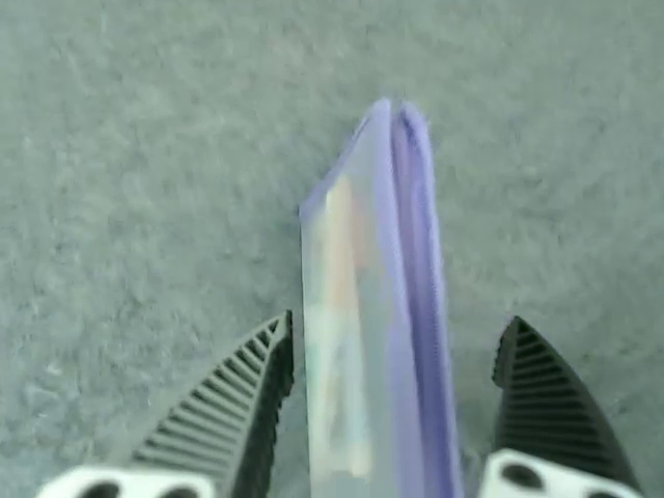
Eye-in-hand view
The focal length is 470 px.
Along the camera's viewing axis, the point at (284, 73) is 12.8 inches out.
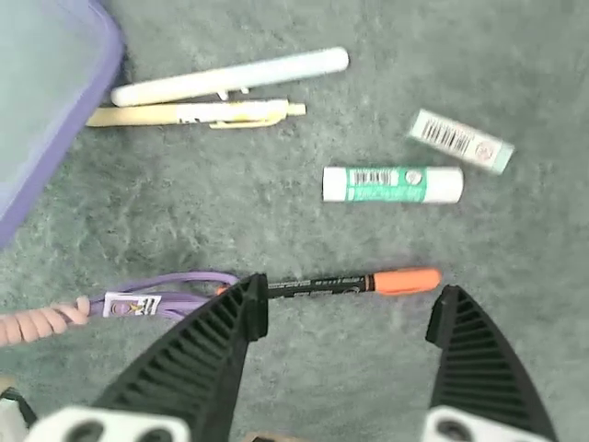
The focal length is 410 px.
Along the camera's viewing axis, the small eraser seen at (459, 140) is 9.6 inches out.
